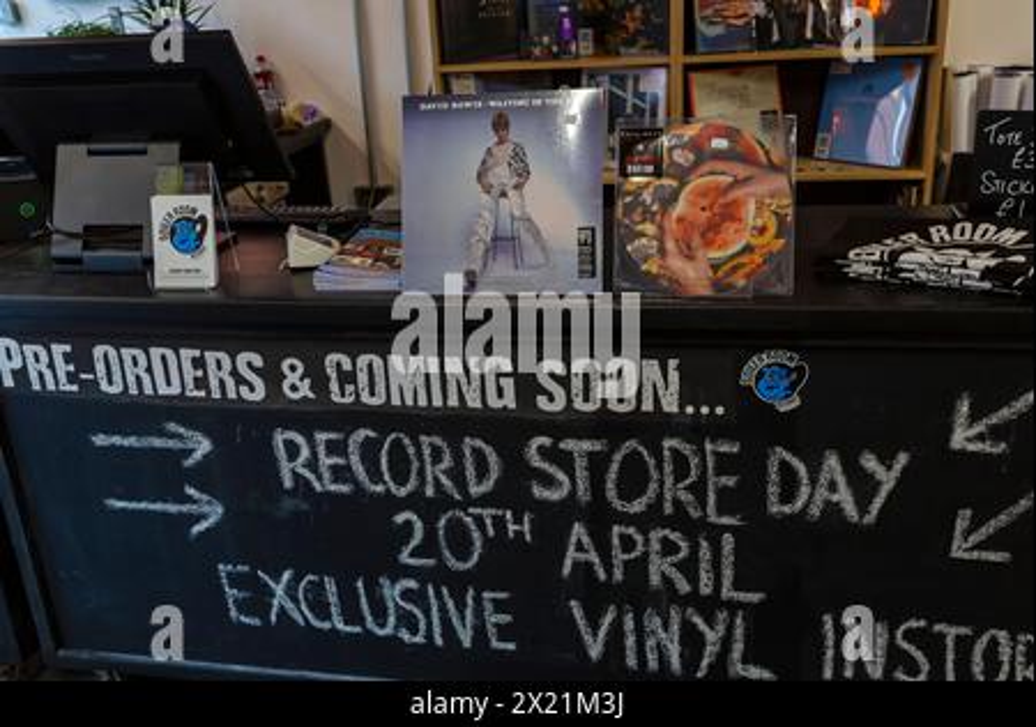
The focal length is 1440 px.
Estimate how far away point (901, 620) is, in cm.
252.4
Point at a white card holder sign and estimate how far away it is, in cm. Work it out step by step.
Location: (185, 231)
Edge pixels: (183, 166), (187, 288)
Span in the image = √((187 - 183)² + (288 - 166)²) = 122 px
Real span ≈ 22.1 cm
Distance = focal length × real span / span in the image = 1440 × 22.1 / 122 = 260.9 cm
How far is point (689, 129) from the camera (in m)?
2.43
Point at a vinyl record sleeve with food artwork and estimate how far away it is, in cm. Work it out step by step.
Location: (707, 208)
Edge pixels: (615, 261), (793, 164)
Span in the image = √((793 - 615)² + (261 - 164)²) = 203 px
Real span ≈ 33.9 cm
Distance = focal length × real span / span in the image = 1440 × 33.9 / 203 = 240.5 cm
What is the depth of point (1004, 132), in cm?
239.5
